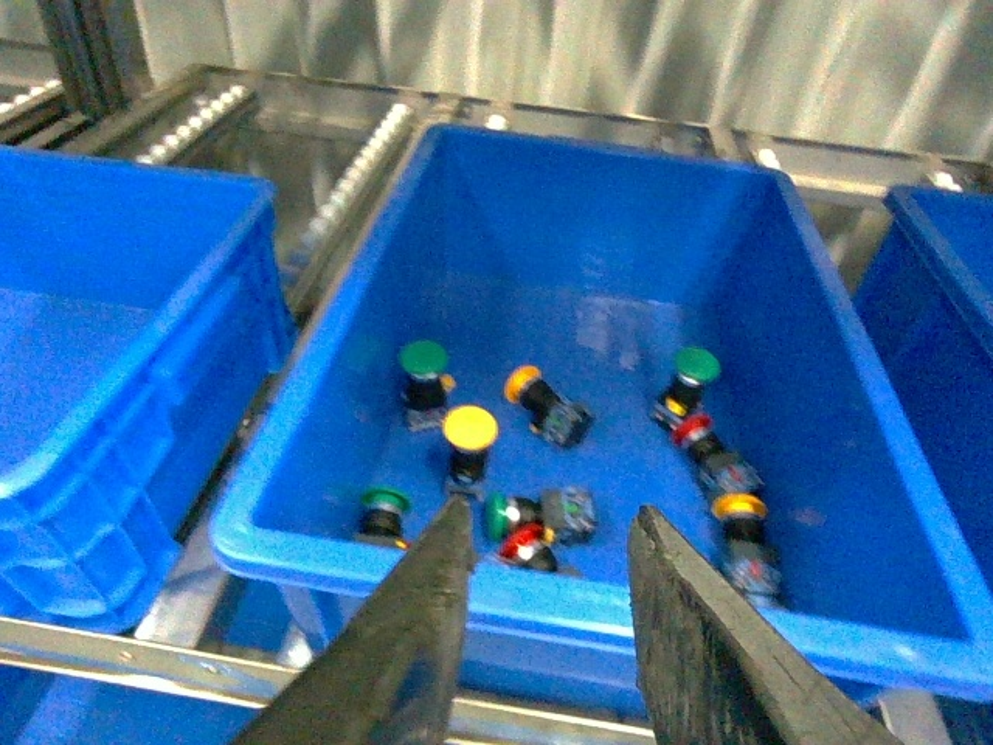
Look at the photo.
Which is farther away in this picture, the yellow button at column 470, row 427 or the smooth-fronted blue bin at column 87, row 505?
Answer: The yellow button
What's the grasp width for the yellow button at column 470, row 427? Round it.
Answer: About 4 cm
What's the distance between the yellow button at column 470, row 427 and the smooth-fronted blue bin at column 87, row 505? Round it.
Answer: About 24 cm
